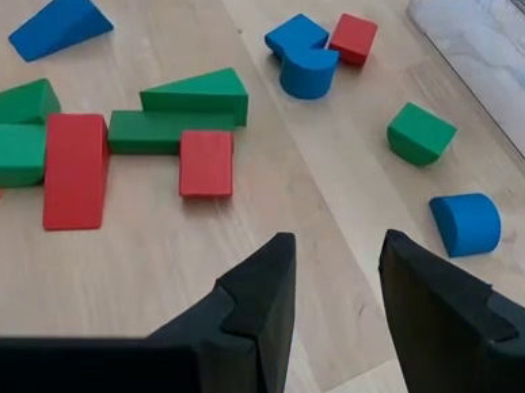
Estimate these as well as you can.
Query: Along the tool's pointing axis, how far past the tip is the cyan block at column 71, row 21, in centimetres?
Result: Close to 22.3 centimetres.
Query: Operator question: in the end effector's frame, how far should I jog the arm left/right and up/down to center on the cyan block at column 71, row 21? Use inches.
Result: Move the gripper 6.7 inches to the left and 1.8 inches up.
